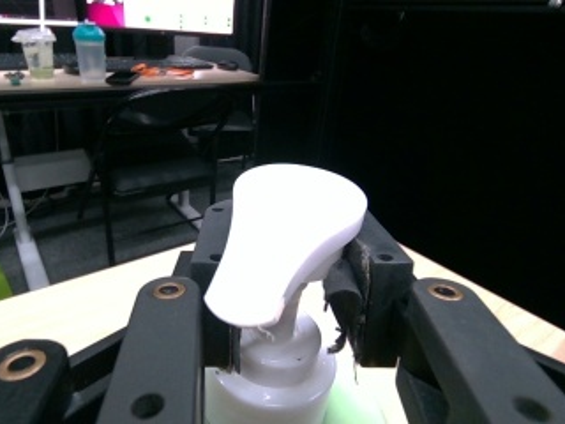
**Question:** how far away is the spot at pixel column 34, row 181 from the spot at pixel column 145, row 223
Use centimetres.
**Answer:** 52 centimetres.

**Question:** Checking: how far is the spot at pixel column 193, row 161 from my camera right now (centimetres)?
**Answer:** 145 centimetres.

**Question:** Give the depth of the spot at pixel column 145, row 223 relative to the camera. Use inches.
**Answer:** 72 inches.

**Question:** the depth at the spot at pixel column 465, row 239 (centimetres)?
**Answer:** 129 centimetres.

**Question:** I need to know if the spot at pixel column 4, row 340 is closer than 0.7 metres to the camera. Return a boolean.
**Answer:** True

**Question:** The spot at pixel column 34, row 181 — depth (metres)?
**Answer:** 1.49 metres.

